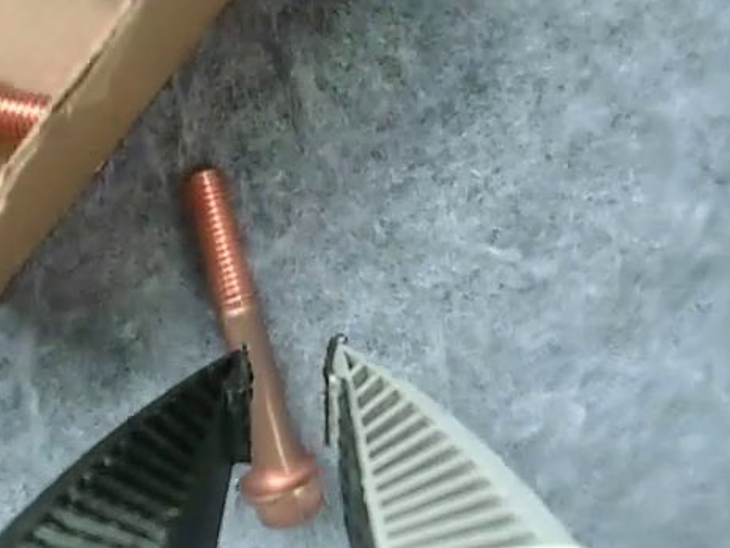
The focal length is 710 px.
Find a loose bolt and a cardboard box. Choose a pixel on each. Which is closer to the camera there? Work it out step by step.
Loose bolt: at (236, 296), depth ≈ 15.3 cm
Cardboard box: at (24, 188), depth ≈ 11.7 cm
Comparison: 11.7 < 15.3
Closer to the camera: cardboard box
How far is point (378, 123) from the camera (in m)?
0.151
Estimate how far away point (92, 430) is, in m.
0.167
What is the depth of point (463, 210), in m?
0.151
